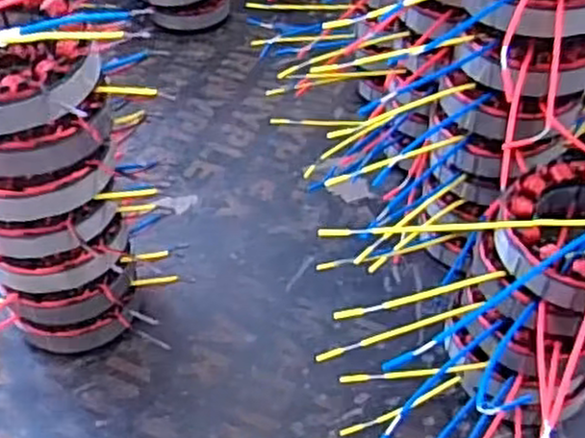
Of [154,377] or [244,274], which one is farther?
[244,274]

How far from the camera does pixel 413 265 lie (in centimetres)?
55.5

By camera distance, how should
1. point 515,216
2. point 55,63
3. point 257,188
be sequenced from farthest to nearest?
point 257,188 → point 515,216 → point 55,63

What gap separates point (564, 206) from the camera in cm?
41.3

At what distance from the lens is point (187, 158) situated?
2.098ft

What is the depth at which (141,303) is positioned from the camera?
1.723ft

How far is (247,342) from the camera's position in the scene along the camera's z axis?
1.678ft

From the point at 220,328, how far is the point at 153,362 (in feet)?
0.174

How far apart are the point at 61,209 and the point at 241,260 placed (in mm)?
186

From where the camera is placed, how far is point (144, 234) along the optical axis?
556 mm

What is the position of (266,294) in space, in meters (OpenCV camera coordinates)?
(-0.019, 0.055, 0.540)

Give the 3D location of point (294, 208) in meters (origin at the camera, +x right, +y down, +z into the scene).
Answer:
(0.002, -0.008, 0.600)

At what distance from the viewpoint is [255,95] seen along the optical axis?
69.6cm

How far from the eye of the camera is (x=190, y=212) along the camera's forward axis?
1.934ft

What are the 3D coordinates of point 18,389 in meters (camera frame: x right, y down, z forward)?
(-0.176, 0.110, 0.479)

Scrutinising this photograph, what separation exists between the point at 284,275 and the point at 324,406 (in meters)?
0.113

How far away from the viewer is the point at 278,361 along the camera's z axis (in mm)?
500

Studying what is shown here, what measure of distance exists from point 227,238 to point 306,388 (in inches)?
5.64

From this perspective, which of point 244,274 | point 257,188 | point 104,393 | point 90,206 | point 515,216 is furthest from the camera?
point 257,188

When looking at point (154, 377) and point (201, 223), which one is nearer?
point (154, 377)

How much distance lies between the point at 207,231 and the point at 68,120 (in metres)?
0.221

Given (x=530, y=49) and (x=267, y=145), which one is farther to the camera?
(x=267, y=145)

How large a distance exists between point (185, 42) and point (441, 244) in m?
0.370
